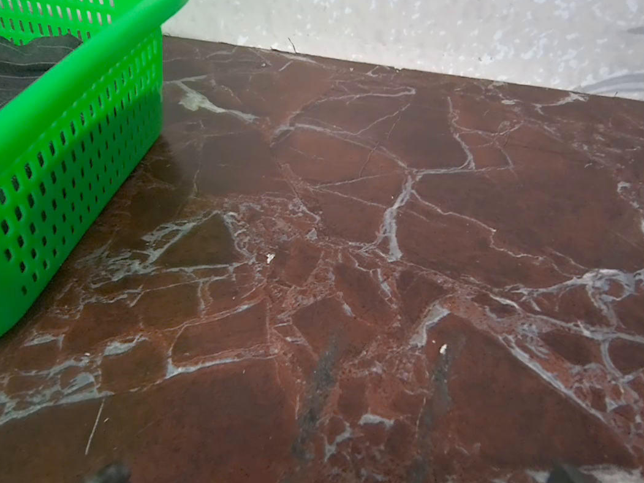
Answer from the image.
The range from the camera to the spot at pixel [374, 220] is 0.26 meters.
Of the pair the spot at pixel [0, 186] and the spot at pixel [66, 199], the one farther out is the spot at pixel [66, 199].
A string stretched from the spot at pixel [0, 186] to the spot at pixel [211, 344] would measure 0.10 meters.
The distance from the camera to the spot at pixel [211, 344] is 0.20 meters.
